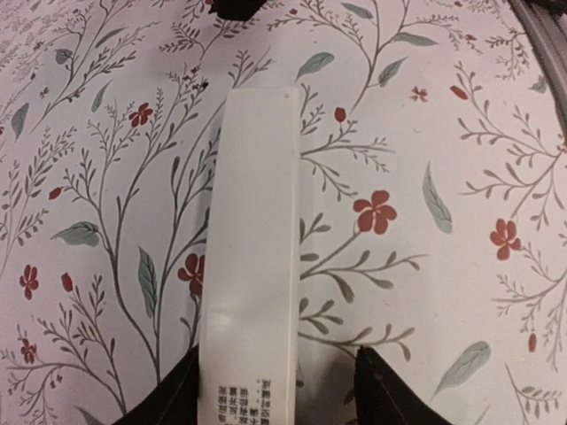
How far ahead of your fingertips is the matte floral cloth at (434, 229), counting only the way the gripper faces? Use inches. About 1.4 inches, forward only.
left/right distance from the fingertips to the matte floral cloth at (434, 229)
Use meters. Maybe 0.061 meters right.
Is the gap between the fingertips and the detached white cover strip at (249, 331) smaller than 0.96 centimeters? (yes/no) no
